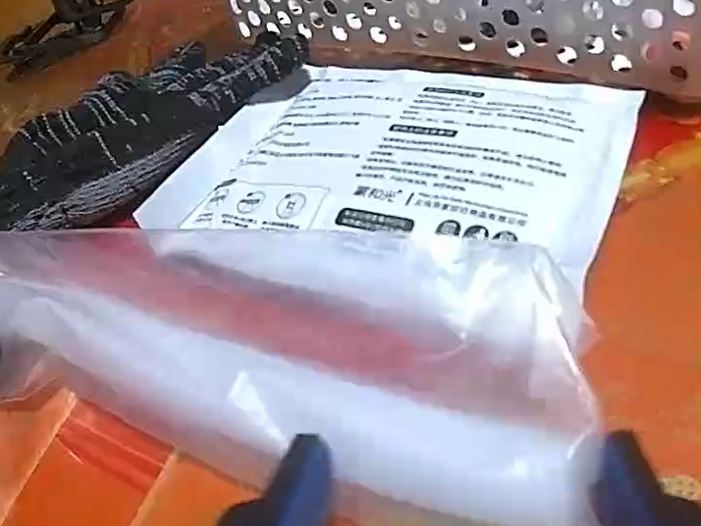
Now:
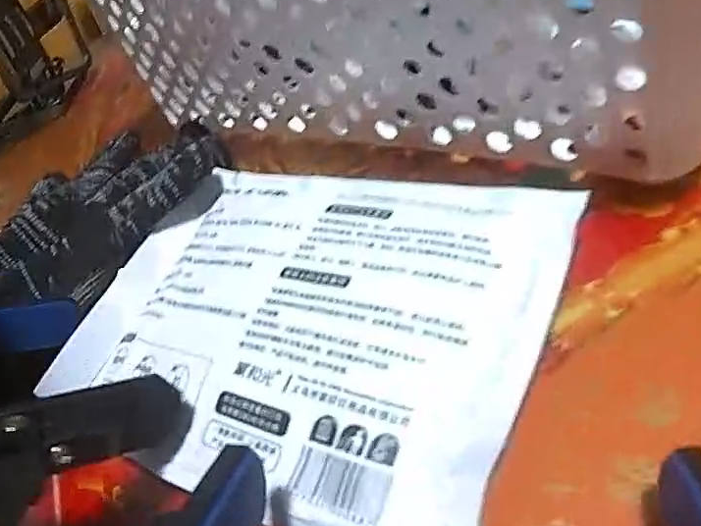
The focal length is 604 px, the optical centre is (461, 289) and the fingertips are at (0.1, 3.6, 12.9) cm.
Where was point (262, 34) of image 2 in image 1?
out of view
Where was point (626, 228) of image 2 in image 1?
[667, 129]
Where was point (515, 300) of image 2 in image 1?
[597, 155]
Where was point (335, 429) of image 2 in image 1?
[459, 228]
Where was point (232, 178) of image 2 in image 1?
[320, 71]
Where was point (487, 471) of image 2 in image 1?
[585, 270]
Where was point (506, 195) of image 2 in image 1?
[578, 89]
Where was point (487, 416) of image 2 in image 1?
[585, 228]
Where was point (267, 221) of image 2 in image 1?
[367, 96]
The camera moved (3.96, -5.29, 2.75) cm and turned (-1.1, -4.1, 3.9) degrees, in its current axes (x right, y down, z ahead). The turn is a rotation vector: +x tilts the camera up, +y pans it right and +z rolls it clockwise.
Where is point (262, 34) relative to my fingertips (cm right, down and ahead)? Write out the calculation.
Same point in image 1: out of view, so can't triangulate
Depth: about 19.0 cm
Right of the camera: about -7.0 cm
Down from the camera: about -8.9 cm
Offset = (right, down, depth) - fingertips = (-7.0, -8.9, 19.0) - (0.1, 3.6, 12.9) = (-7.1, -12.5, 6.1) cm
Between the fingers? no
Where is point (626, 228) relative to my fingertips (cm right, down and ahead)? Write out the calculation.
Same point in image 1: (667, 129)
Lens distortion: too large to triangulate
Depth: about 18.4 cm
Right of the camera: about 5.2 cm
Down from the camera: about -1.9 cm
Offset = (right, down, depth) - fingertips = (5.2, -1.9, 18.4) - (0.1, 3.6, 12.9) = (5.1, -5.5, 5.5) cm
Between the fingers? no
